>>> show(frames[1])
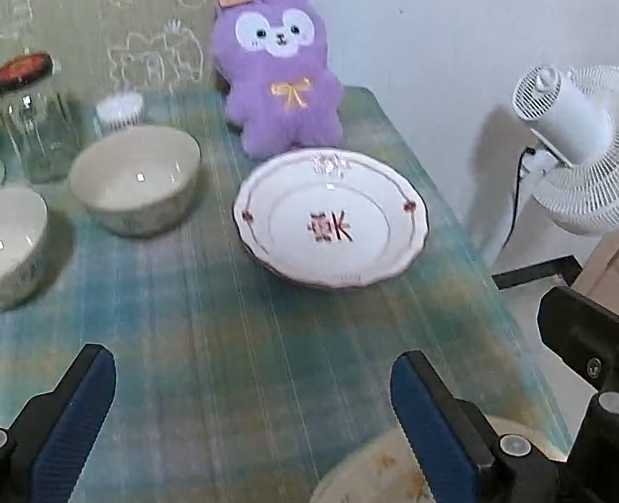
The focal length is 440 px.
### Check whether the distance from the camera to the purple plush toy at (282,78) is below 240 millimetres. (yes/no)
No.

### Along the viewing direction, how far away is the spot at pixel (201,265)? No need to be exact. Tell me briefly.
Somewhere near 390 millimetres.

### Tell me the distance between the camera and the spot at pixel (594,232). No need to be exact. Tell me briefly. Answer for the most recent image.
About 597 millimetres from the camera.

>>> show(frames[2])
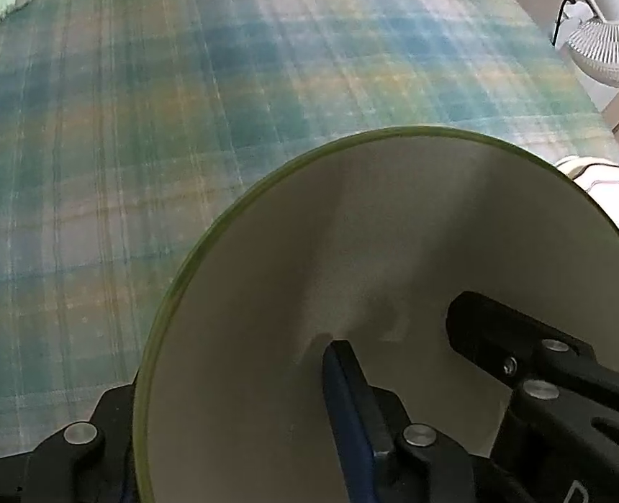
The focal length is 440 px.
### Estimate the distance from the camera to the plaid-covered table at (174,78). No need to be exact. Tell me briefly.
289 millimetres, roughly.

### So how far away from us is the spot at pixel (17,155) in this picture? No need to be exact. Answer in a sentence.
Its depth is about 244 millimetres.

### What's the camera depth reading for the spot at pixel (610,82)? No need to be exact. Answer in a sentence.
I'd say 612 millimetres.

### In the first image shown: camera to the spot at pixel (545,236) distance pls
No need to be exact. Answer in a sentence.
The camera is 1152 millimetres from the spot at pixel (545,236).

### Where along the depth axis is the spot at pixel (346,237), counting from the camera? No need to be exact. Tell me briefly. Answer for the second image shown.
117 millimetres, roughly.

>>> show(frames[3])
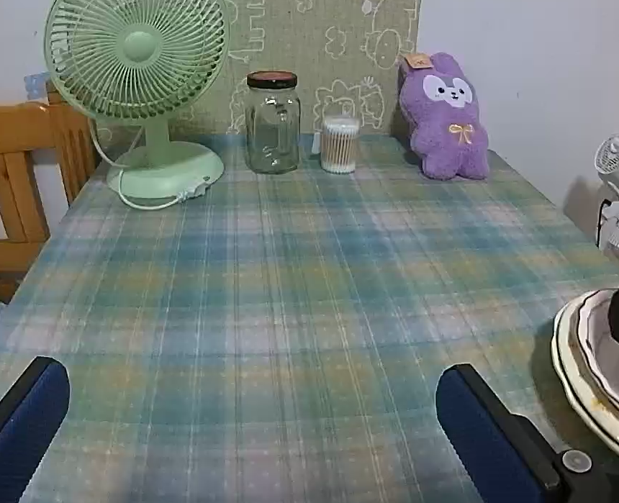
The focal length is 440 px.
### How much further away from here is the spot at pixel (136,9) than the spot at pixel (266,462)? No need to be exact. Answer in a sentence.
The spot at pixel (136,9) is 133 millimetres farther back.

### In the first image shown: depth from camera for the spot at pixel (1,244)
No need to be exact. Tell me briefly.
Approximately 347 millimetres.

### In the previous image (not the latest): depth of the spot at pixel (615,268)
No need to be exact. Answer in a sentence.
The spot at pixel (615,268) sits about 99 millimetres away.

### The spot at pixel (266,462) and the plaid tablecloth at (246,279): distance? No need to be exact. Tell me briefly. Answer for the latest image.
Estimated: 201 millimetres.

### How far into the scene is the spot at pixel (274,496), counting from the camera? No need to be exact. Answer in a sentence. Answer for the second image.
Its depth is about 107 millimetres.

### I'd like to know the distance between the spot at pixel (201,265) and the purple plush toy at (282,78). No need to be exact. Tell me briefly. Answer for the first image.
approx 221 millimetres

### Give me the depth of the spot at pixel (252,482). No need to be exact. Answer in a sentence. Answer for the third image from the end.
It's 271 millimetres away.

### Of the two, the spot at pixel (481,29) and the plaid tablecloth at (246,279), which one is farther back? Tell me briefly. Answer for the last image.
The spot at pixel (481,29), by depth.

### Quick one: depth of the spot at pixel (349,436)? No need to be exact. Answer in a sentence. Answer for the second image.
It's roughly 87 millimetres from the lens.

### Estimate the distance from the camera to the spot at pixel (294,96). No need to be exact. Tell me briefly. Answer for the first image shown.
460 millimetres.

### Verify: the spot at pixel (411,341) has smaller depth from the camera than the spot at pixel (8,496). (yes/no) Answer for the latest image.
No.

